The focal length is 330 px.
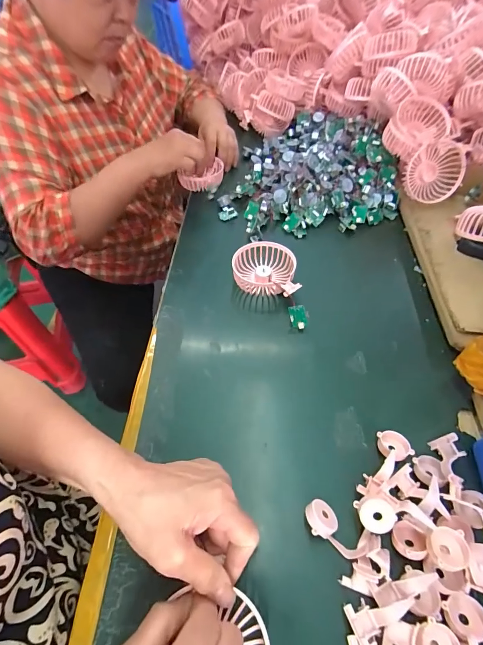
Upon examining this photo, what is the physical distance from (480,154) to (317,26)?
47.7 centimetres

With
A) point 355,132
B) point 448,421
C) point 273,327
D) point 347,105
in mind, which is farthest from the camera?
point 347,105

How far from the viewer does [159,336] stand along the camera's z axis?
43.8 cm

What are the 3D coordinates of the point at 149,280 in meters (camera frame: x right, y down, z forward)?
(-0.233, -0.103, 0.847)

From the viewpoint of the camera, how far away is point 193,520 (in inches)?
9.25

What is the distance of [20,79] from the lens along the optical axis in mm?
534

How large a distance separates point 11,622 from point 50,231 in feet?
1.707

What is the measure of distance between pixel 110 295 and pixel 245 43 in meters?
0.707

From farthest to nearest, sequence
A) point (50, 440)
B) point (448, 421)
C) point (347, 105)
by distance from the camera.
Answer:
point (347, 105), point (448, 421), point (50, 440)

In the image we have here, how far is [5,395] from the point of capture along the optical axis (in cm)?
28.2

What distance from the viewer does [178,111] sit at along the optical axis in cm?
80.9

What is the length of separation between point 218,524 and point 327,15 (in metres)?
0.995

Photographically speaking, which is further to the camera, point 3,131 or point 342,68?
point 342,68

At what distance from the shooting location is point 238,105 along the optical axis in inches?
31.99

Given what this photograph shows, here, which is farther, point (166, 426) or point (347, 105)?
point (347, 105)

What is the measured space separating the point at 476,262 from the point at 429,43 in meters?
0.425

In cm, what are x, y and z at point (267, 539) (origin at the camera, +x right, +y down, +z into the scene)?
(2.3, 19.6, 29.4)

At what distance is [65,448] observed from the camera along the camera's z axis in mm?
259

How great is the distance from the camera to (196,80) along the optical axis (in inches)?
31.55

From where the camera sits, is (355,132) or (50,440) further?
(355,132)

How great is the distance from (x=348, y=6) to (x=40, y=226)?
78.8 centimetres

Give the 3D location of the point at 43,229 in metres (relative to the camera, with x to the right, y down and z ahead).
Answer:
(-0.326, -0.152, 0.551)

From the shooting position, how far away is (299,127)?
76.2 cm
